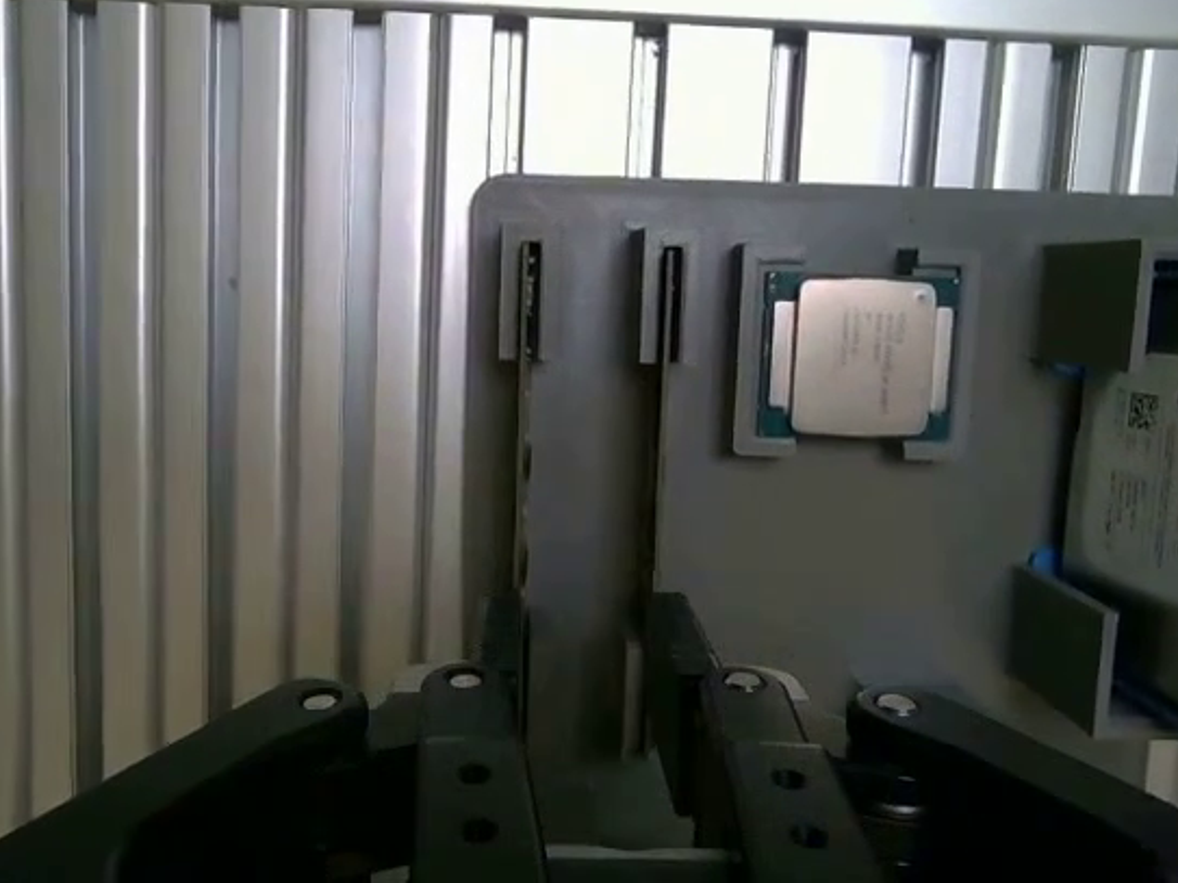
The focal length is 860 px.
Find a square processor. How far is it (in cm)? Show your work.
Location: (855, 350)
Edge pixels: (764, 352), (949, 359)
Size in pixels = √((949 − 764)² + (359 − 352)²) = 185 px
Real size ≈ 5.0 cm
Depth = focal length × real size ÷ size in pixels = 860 × 5.0 ÷ 185 = 23.2 cm
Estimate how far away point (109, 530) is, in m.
0.25
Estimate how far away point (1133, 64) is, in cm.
24.3
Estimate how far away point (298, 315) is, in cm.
24.7
